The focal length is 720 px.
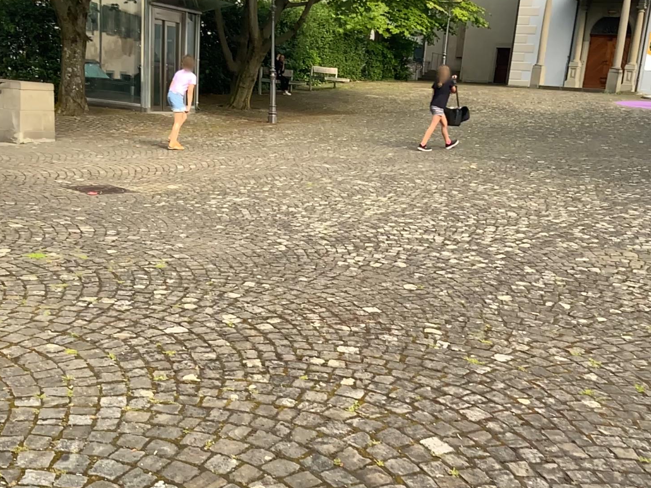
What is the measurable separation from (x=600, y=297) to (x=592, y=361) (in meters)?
1.20

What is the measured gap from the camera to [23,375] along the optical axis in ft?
9.19

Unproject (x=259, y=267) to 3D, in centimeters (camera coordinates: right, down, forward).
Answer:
(-45, 16, 483)

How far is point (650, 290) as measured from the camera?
4.79 metres

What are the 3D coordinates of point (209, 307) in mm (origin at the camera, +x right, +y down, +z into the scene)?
(-637, 349, 3908)

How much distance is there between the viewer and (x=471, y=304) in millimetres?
4333

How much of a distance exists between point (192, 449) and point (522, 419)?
1.29m

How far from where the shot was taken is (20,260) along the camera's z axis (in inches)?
181

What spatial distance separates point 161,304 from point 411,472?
2.03m

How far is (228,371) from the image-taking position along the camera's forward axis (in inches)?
119

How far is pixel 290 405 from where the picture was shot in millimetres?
2732

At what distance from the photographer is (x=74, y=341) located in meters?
3.23

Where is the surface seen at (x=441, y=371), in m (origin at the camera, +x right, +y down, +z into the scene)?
(0.52, 0.58, 3.22)

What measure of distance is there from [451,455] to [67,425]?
4.30 ft

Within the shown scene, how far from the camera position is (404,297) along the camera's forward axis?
4.39m

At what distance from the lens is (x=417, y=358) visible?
338 cm

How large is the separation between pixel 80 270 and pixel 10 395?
1935 millimetres
